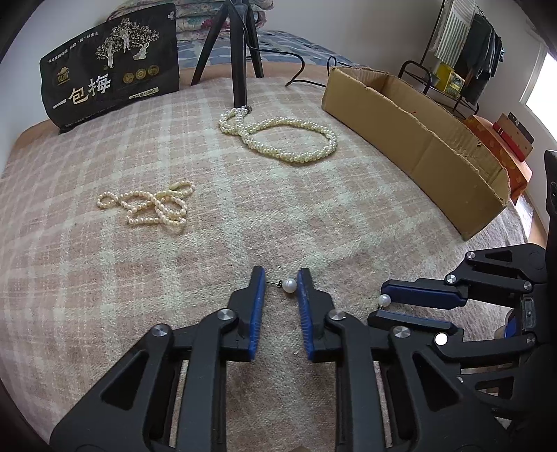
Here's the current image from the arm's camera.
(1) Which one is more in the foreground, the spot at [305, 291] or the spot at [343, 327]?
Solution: the spot at [343, 327]
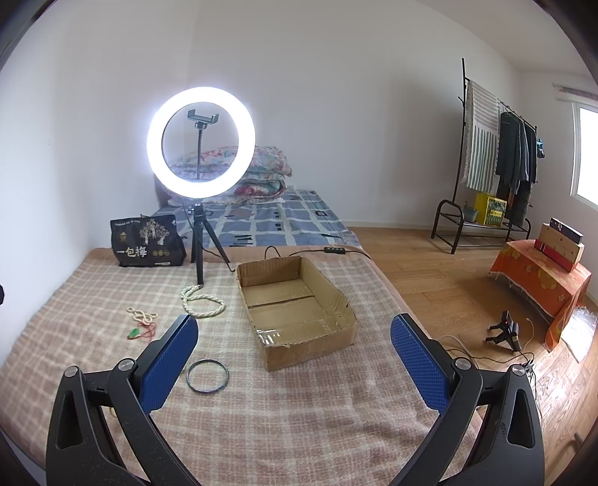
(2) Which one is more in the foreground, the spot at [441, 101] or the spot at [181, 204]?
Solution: the spot at [181, 204]
